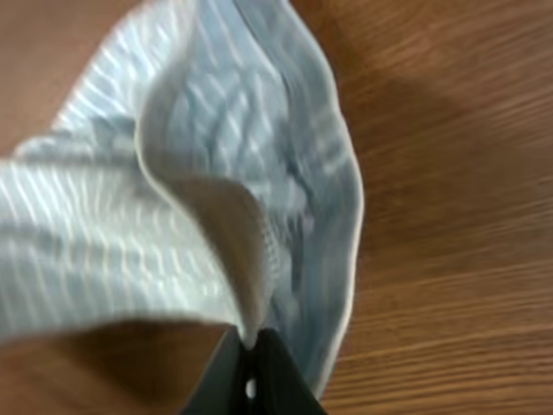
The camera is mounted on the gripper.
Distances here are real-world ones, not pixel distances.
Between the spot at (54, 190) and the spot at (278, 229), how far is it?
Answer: 138 millimeters.
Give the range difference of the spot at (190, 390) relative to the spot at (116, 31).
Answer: 58 millimeters.
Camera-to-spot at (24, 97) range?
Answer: 207 millimeters.
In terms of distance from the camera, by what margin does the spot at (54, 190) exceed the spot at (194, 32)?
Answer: 50 millimeters.
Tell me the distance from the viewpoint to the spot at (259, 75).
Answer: 160 millimeters.
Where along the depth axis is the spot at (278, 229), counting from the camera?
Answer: 175 millimeters.
